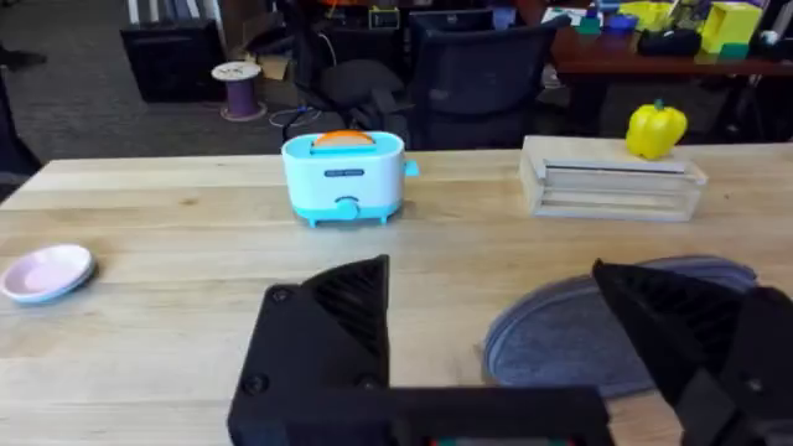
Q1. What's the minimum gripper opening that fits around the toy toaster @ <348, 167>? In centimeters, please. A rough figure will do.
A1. Approx. 10 centimeters

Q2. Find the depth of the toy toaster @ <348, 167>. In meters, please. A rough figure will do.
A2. Approx. 0.49 meters

